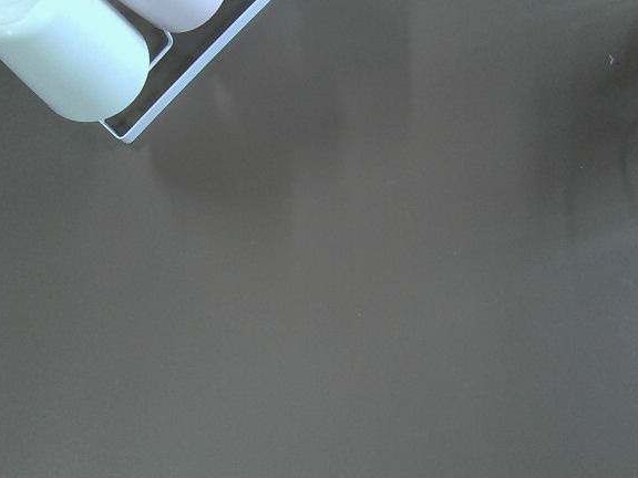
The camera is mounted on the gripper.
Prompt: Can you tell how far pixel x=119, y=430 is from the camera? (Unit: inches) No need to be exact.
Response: Somewhere near 15 inches.

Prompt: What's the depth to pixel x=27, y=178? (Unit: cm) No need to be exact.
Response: I'd estimate 41 centimeters.

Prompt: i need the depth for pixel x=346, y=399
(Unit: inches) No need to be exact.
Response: It's roughly 15 inches from the lens.

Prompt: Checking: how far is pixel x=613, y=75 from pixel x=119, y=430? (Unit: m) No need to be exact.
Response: Straight line: 0.46 meters.

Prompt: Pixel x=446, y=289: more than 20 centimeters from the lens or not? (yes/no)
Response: yes

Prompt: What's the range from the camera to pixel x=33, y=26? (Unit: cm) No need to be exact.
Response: Somewhere near 26 centimeters.

